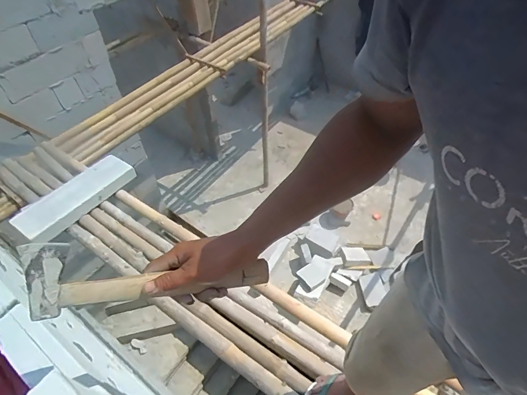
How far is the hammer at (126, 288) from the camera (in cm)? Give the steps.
Opposite edges: (27, 300), (266, 260)
Physical span parallel to the image plane ≈ 32.0 cm
Span in pixels = sqrt((266 - 27)^2 + (300 - 260)^2) = 242 px
Focal length ≈ 340 px
Depth = focal length * physical span / span in pixels = 340 * 32.0 / 242 = 45.0 cm
